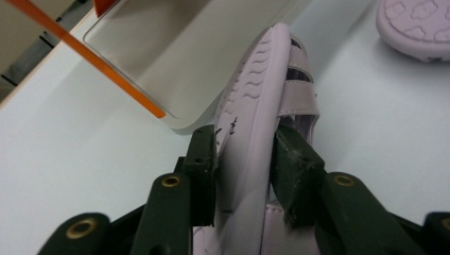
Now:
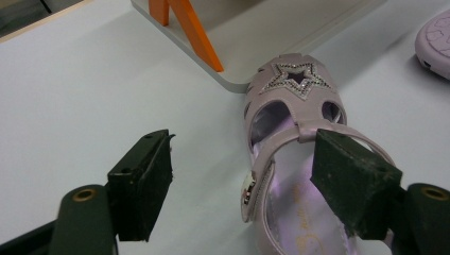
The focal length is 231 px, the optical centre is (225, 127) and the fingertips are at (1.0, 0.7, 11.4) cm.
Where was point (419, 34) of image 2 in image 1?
[378, 11]
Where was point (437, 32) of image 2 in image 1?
[398, 5]
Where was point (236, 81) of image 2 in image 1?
[181, 125]
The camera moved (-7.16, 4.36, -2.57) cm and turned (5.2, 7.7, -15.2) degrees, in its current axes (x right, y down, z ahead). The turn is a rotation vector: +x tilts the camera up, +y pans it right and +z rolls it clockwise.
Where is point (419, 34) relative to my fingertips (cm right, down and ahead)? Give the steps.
Match in image 1: (378, 11)
Lens distortion: small
Without the rotation = (378, 11) rotated by (-5.2, -7.7, 15.2) degrees = (352, 79)
Disparity in x = 352 − 419 = -67 px
Pixels from centre = 352 − 225 = 127 px
Depth = (focal length × move right − pixels from centre × move ahead) / disparity = (231 × (-7.16) − 127 × (-2.57)) / (-67) = (-1653.96 − (-326.39)) / (-67) = -1327.57 / (-67) = 19.8 cm
Right of the camera ≈ 16.9 cm
Down from the camera ≈ -8.0 cm
Offset = (right, down, depth) − fingertips = (16.9, -8.0, 19.8) − (1.0, 0.7, 11.4) = (15.9, -8.7, 8.4) cm
Would the fingertips close on that exact spot? no
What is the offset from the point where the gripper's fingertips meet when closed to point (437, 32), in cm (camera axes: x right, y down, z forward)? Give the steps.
Match in image 1: (398, 5)
Lens distortion: small
Without the rotation = (398, 5) rotated by (-5.2, -7.7, 15.2) degrees = (369, 79)
Disparity in x = 369 − 437 = -68 px
Pixels from centre = 369 − 225 = 144 px
Depth = (focal length × move right − pixels from centre × move ahead) / disparity = (231 × (-7.16) − 144 × (-2.57)) / (-68) = (-1653.96 − (-370.08)) / (-68) = -1283.88 / (-68) = 18.9 cm
Right of the camera ≈ 17.5 cm
Down from the camera ≈ -7.8 cm
Offset = (right, down, depth) − fingertips = (17.5, -7.8, 18.9) − (1.0, 0.7, 11.4) = (16.5, -8.5, 7.5) cm
Would the fingertips close on that exact spot? no
